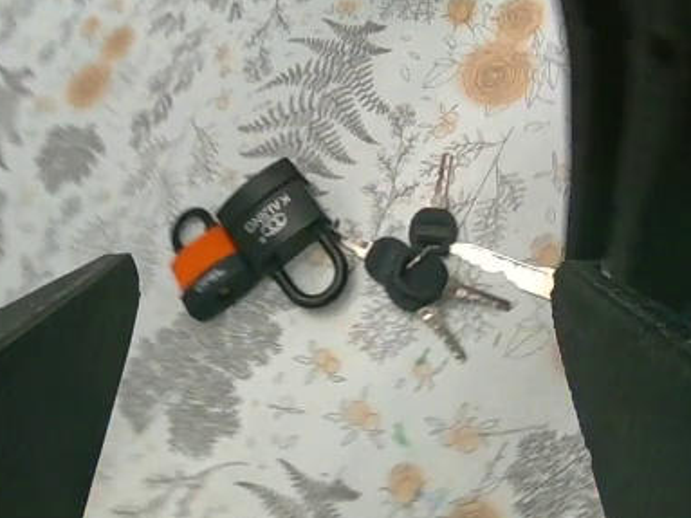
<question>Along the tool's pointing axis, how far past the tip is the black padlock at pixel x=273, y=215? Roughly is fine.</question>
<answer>17 centimetres.</answer>
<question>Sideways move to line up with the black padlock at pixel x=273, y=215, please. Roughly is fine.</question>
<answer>Left 4 centimetres.</answer>
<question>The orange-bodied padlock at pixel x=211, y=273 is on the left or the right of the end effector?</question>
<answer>Left.</answer>
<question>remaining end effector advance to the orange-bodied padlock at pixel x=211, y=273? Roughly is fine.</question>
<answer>15 centimetres.</answer>
